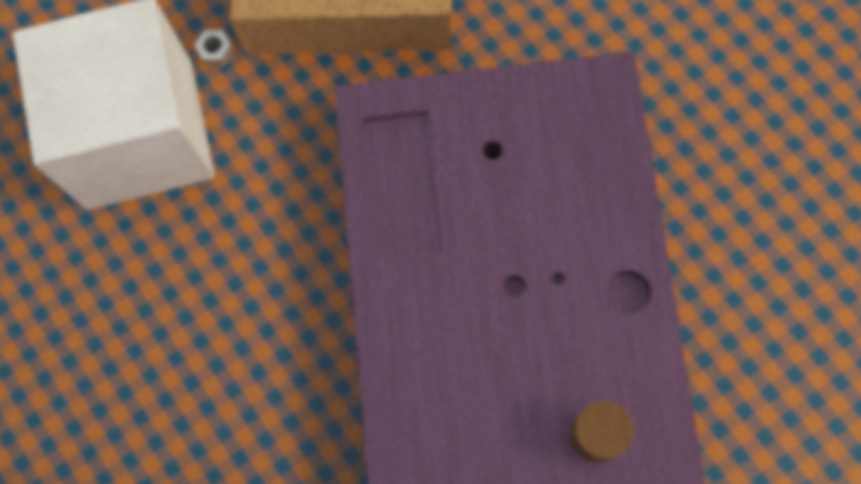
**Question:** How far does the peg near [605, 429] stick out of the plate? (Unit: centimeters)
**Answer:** about 2.1 cm

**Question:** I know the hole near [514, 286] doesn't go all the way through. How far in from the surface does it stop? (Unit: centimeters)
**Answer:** about 0.6 cm

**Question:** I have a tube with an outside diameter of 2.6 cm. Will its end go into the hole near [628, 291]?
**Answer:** no

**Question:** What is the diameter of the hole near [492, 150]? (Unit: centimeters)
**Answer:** about 0.8 cm

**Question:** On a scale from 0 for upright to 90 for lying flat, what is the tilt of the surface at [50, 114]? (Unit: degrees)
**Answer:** about 90 deg

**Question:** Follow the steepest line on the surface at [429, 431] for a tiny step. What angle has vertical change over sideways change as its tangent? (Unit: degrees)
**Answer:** about 0 deg

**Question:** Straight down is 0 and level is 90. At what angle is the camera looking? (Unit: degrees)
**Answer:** about 17 deg

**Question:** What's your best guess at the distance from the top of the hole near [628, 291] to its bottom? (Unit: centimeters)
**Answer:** about 0.6 cm

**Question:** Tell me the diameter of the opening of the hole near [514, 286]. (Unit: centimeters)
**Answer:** about 0.8 cm

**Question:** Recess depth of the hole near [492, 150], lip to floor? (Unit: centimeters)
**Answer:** about 1.4 cm

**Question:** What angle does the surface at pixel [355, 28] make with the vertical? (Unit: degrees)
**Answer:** about 1 deg

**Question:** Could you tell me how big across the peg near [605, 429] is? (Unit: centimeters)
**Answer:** about 1.9 cm

